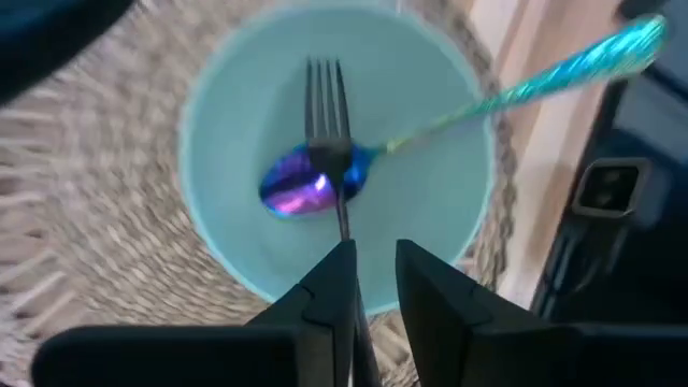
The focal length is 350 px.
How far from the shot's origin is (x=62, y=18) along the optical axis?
20.4 centimetres

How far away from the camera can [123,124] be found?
214 millimetres

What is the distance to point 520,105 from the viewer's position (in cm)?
28.6

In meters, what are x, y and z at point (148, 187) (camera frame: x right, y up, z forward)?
(-0.125, 0.006, 0.219)

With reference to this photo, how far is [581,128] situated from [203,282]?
328 mm

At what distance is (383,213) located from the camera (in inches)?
8.44

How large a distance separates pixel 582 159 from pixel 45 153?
0.396 metres

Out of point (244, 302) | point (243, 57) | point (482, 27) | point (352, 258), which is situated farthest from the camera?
point (482, 27)

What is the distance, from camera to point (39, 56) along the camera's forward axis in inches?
7.95

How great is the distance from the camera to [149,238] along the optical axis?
219 mm

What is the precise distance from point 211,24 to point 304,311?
22.5 centimetres

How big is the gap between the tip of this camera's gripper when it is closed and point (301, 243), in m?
0.102

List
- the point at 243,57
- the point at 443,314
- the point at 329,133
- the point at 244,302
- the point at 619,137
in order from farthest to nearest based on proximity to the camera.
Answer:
the point at 619,137
the point at 244,302
the point at 329,133
the point at 243,57
the point at 443,314

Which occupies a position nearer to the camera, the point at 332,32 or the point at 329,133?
the point at 332,32

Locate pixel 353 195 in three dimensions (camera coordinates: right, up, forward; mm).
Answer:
(4, 1, 220)

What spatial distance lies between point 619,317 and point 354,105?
12.29 inches

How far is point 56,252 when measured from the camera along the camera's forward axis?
0.679ft

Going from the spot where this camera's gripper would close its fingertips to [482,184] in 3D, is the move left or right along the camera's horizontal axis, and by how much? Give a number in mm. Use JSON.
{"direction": "right", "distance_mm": 64}

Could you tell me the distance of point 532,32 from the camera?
0.287m

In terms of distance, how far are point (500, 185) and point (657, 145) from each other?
0.560 feet

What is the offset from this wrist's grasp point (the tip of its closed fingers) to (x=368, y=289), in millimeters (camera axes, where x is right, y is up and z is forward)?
(2, -32, 83)

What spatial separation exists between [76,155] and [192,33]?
10.3cm

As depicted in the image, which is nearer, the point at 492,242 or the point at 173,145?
the point at 173,145

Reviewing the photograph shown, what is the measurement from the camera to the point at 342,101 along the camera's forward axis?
0.672 ft

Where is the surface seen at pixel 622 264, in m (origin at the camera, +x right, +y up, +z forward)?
(0.252, -0.062, 0.313)

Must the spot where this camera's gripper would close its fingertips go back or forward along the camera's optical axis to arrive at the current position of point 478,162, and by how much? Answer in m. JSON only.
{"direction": "forward", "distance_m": 0.079}

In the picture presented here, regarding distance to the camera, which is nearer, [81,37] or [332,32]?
[332,32]
